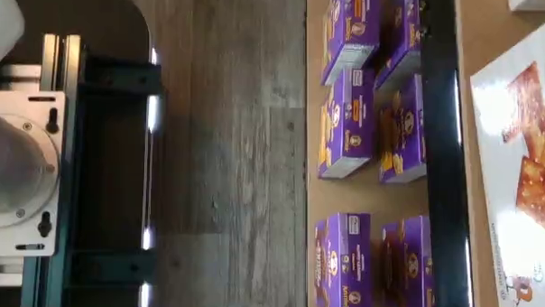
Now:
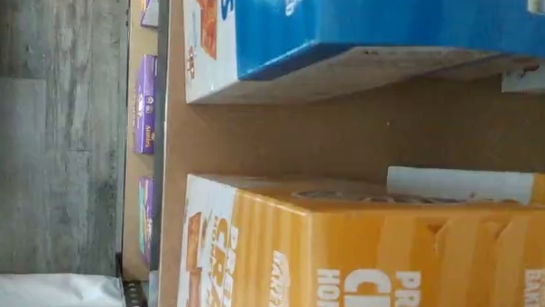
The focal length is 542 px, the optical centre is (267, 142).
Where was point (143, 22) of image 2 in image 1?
[322, 175]
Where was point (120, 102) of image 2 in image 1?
[297, 252]
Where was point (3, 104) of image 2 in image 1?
[191, 258]
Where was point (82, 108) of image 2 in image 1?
[262, 260]
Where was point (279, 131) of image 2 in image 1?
out of view
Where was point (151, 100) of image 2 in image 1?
[347, 260]
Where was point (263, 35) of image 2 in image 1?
out of view
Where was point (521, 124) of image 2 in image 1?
out of view
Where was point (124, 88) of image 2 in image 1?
[301, 237]
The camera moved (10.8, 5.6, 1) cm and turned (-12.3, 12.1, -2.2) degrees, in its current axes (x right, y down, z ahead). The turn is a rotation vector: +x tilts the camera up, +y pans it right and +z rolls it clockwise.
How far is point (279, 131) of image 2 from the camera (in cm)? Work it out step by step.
Same point in image 1: out of view, so can't triangulate
Estimated depth ≈ 34.0 cm
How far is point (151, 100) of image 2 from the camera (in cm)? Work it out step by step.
Same point in image 1: (347, 260)
Lens distortion: small
With the camera's turn undone = (347, 260) rotated by (12.3, -12.1, 2.2) degrees = (229, 142)
Disparity in x = 229 − 151 = 78 px
Pixels from centre = 229 − 267 = -38 px
Depth = (focal length × move right − pixels from centre × move ahead) ÷ disparity = (542 × 10.8 − (-38) × 1) ÷ 78 = (5853.6 − (-38)) ÷ 78 = 5891.6 ÷ 78 = 75.5 cm
